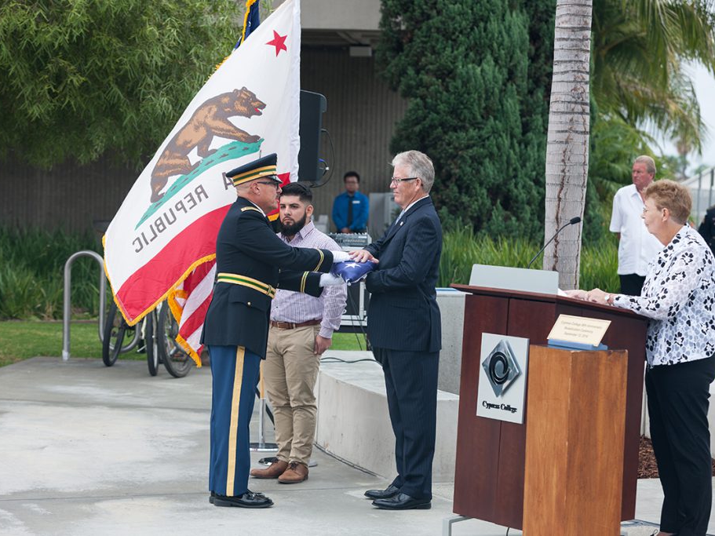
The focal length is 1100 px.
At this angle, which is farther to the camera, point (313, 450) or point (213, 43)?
point (213, 43)

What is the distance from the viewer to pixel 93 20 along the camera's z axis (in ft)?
37.5

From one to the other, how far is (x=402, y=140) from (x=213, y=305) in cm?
1267

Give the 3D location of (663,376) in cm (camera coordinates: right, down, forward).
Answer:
(150, 53, 538)

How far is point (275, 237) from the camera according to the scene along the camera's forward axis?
6303mm

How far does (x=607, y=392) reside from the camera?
4.96 m

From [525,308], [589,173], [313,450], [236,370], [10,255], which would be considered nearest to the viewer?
[525,308]

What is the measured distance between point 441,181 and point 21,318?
7132mm

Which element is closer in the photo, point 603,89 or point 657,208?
point 657,208

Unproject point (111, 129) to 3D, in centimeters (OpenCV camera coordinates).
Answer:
(-279, -158, 1248)

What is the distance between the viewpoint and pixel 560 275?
9.10m

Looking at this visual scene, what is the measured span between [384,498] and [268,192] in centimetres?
192

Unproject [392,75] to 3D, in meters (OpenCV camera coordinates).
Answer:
(0.59, -3.28, 18.75)

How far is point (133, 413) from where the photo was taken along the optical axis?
9.06m

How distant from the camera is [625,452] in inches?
207

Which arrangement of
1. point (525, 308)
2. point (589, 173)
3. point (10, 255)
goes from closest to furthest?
point (525, 308) < point (10, 255) < point (589, 173)

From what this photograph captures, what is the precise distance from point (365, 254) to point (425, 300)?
45 centimetres

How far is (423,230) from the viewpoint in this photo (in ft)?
20.6

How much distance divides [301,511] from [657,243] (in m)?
5.48

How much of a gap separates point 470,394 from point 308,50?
1892 centimetres

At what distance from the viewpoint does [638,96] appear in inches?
1004

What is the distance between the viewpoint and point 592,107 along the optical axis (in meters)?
18.7
